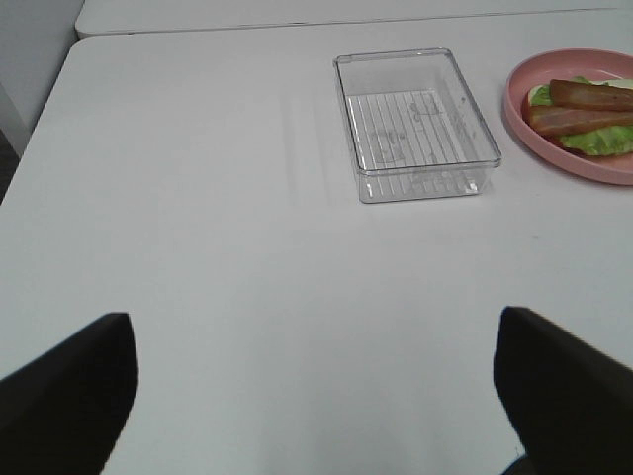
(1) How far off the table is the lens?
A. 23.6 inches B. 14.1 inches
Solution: B.
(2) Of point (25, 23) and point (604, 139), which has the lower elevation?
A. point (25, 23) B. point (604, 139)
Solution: B.
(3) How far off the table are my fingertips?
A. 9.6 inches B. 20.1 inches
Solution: A.
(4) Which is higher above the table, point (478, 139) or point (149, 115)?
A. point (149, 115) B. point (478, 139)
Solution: B.
